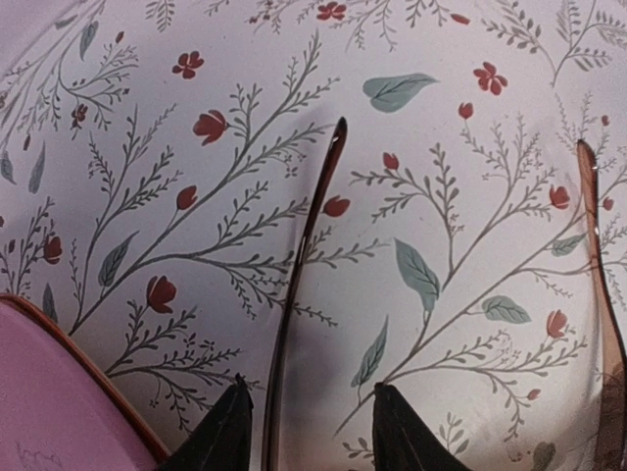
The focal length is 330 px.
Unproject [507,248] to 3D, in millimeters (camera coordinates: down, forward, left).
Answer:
(7, 115, -77)

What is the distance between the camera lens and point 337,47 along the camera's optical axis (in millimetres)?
134

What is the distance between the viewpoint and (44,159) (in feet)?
0.482

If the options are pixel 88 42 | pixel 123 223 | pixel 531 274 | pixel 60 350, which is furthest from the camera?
pixel 88 42

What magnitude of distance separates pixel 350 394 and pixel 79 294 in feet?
0.429

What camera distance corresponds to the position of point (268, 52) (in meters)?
0.138

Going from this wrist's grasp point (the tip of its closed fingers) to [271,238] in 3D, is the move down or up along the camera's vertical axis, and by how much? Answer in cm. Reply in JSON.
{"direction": "up", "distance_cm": 4.9}

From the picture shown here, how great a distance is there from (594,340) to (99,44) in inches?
12.00

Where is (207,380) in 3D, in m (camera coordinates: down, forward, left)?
(0.060, 0.121, 0.042)

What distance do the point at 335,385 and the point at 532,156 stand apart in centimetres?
12.3

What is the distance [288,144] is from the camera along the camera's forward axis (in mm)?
130

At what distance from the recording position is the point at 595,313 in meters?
0.106

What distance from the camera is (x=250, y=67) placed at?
0.452ft

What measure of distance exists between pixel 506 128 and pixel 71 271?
21.2 cm

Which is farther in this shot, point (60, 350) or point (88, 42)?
point (88, 42)

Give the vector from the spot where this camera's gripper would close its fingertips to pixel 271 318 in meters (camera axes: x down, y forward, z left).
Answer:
(-0.019, 0.028, 0.015)

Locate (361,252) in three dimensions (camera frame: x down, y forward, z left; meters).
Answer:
(0.008, 0.122, -0.018)

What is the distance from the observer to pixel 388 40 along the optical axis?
0.435ft

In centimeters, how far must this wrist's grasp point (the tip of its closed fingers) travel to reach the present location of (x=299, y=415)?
3.0

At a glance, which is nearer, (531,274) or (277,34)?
(531,274)

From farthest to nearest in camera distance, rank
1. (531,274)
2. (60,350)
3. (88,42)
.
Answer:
(88,42), (531,274), (60,350)

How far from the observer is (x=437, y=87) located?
0.417 ft

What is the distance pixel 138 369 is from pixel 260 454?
0.208 feet

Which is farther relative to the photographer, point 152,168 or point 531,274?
point 152,168

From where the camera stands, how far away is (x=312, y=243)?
0.407 feet

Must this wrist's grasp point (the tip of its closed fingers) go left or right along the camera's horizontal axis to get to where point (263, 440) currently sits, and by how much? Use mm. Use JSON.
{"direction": "left", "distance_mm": 19}

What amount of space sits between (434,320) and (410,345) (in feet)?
0.042
